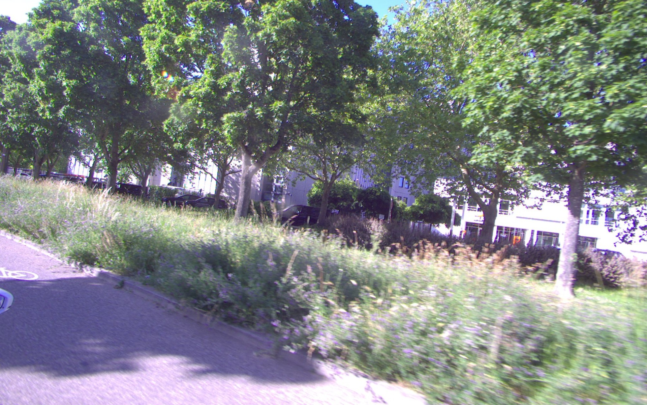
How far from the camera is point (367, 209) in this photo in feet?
110

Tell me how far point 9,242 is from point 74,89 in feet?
36.0

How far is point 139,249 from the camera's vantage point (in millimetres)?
5591

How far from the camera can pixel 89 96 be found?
1565 centimetres

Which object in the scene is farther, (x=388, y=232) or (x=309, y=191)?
(x=309, y=191)

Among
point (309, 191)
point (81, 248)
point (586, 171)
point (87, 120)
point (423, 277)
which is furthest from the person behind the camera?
point (309, 191)

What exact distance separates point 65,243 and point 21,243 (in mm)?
2870

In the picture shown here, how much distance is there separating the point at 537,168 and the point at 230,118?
29.6ft

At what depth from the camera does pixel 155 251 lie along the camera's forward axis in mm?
5702

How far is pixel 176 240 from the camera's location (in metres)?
5.53

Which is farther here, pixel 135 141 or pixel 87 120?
pixel 135 141

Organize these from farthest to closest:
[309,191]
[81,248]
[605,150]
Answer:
[309,191] > [605,150] > [81,248]

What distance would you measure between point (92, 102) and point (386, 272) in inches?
680

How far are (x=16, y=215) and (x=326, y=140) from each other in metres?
9.35

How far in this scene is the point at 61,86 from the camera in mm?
15351

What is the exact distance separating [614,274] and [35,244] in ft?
65.0

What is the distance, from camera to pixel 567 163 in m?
7.99

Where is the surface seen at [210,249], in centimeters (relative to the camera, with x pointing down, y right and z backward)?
(49, -151, -439)

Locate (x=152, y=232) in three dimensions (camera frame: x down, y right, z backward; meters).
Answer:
(0.36, -3.07, -5.90)

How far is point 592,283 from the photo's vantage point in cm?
1435

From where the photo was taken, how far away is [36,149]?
89.9 feet

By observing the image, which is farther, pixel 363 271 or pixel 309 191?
pixel 309 191

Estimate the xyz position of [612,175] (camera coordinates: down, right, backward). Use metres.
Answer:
(-1.00, 8.19, -9.48)
